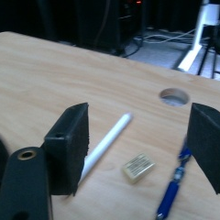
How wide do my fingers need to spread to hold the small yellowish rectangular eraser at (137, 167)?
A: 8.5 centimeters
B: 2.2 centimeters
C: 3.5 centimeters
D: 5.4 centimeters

B: 2.2 centimeters

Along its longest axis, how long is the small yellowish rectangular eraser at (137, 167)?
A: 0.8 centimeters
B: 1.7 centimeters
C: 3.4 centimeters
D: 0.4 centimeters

C: 3.4 centimeters

